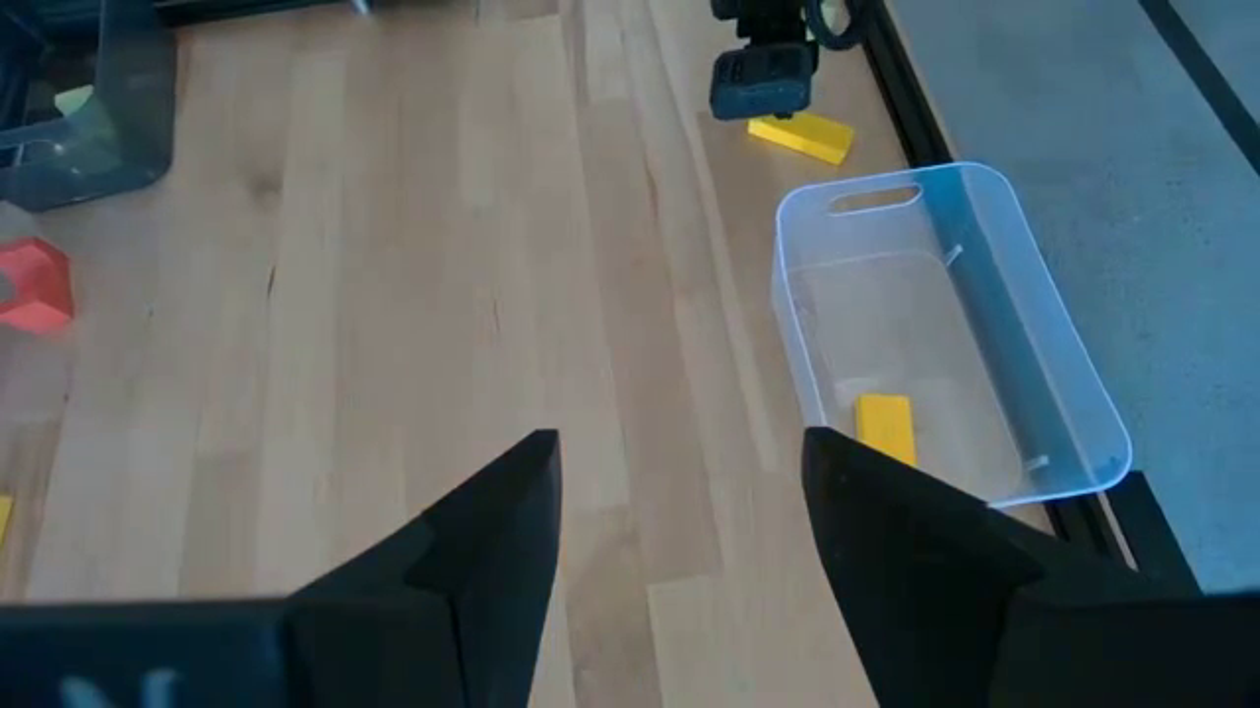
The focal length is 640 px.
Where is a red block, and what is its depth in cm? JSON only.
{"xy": [36, 311], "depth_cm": 44.6}
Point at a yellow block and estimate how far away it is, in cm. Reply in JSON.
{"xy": [886, 421], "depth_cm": 38.3}
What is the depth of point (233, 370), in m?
0.440
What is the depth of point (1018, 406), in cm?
39.2
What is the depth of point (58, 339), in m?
0.458
